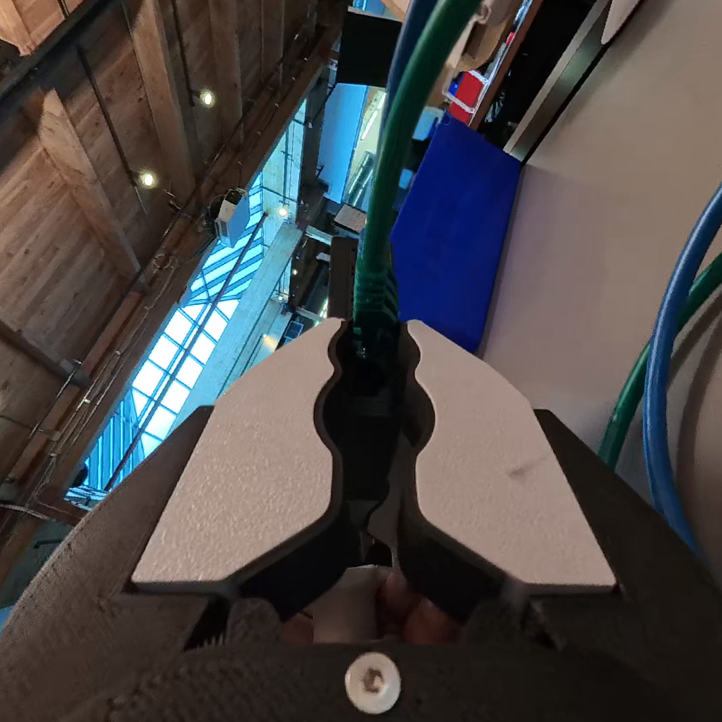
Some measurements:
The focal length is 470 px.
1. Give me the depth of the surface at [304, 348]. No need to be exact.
0.11 m
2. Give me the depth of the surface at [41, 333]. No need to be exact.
4.50 m
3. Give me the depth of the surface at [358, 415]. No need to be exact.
0.14 m
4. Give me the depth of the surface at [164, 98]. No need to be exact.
4.38 m
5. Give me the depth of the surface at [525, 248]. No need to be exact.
0.37 m
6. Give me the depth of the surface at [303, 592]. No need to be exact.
0.07 m
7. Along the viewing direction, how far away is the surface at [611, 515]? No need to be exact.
0.07 m
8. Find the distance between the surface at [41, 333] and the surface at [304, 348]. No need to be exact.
5.31 m
